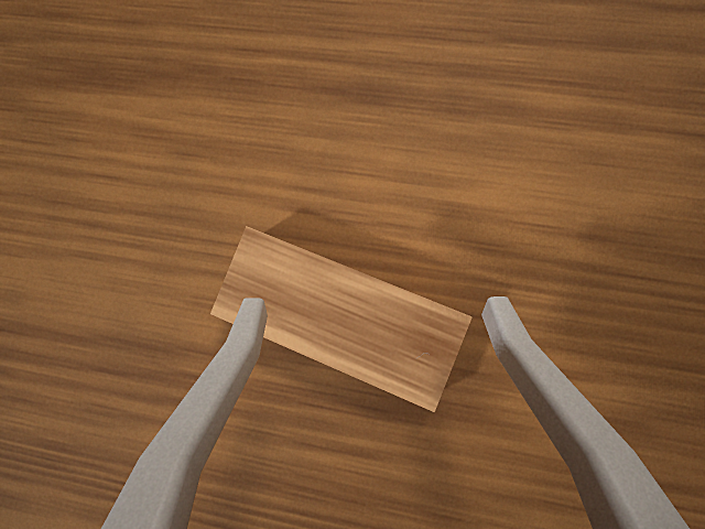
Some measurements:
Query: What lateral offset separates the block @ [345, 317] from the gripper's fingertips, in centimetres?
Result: 1.1 centimetres left
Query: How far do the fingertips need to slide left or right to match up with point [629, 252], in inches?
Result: 5.2 inches right
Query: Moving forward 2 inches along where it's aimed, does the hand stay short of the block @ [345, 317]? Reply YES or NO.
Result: NO
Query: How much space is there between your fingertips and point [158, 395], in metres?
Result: 0.152 metres
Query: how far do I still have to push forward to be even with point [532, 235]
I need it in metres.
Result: 0.064 metres
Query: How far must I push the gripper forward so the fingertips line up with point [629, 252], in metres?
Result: 0.054 metres
